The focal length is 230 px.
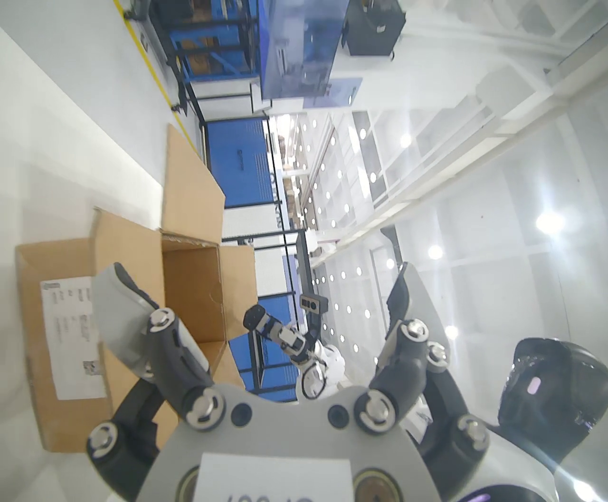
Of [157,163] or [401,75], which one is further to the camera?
[401,75]

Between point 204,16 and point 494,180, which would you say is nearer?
point 204,16

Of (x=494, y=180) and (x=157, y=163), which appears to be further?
(x=494, y=180)

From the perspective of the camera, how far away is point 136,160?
1.665 metres

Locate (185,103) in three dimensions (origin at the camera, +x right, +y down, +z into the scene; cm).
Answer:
(-124.5, -177.9, 259.7)

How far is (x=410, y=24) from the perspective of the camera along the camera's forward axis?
8.506 ft

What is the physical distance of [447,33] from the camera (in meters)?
2.662

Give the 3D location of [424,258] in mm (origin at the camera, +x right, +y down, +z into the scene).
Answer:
(2992, 85, 5003)

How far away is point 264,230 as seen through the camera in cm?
337.8

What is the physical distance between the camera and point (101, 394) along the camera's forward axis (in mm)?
224

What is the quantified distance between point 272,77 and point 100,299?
3055 millimetres

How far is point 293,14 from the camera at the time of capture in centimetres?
188.5

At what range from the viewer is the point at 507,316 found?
401.9 centimetres

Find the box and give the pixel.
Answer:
(119, 247)

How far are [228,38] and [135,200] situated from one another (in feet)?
8.685

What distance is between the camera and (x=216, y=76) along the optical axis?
2643 mm

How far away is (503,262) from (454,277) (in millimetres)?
921

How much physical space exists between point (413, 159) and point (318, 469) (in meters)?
5.375
